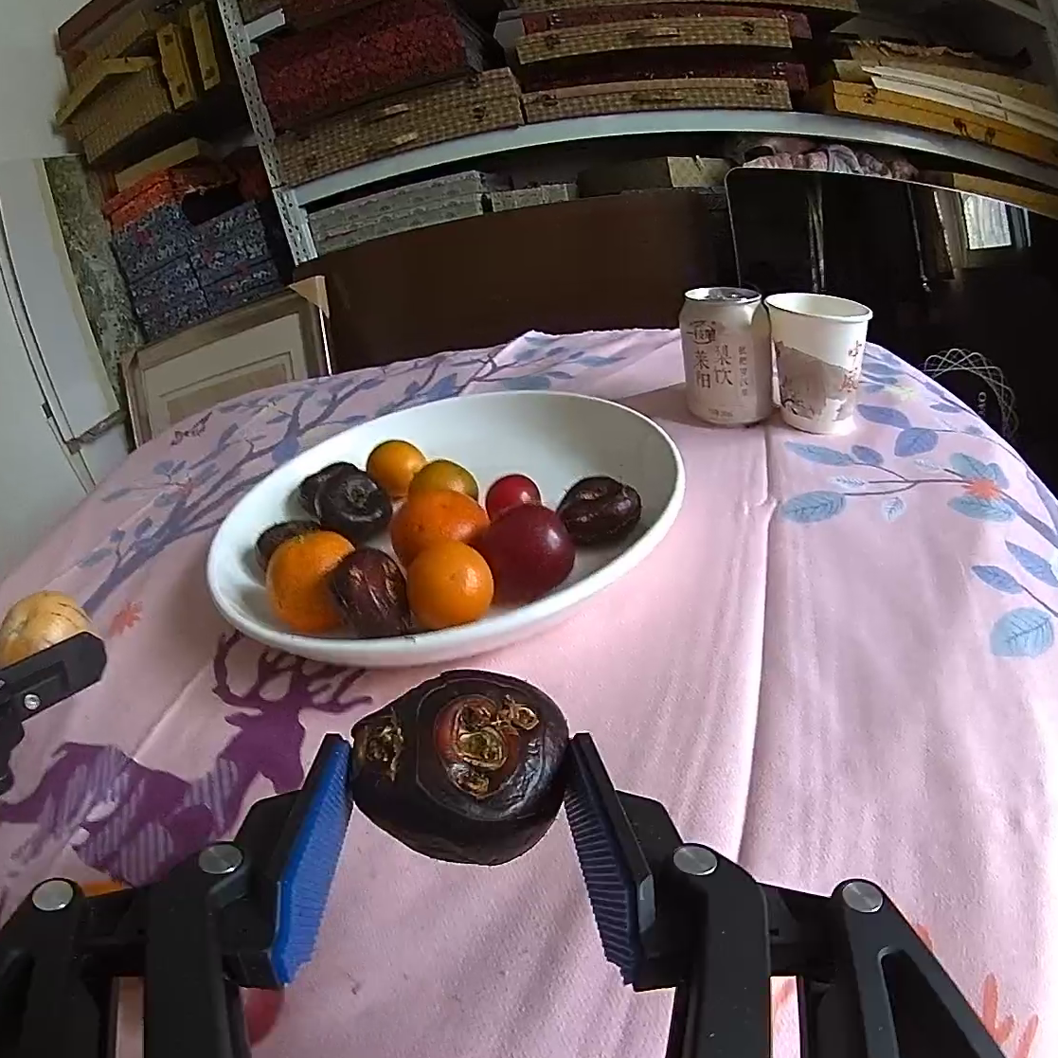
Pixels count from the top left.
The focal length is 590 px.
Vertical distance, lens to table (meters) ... 0.17
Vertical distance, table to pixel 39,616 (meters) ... 0.09
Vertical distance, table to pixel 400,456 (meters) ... 0.03
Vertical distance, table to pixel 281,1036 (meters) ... 0.00
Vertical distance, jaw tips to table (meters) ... 0.06
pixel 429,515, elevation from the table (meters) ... 0.04
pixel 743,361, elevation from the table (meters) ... 0.04
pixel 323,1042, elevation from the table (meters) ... 0.00
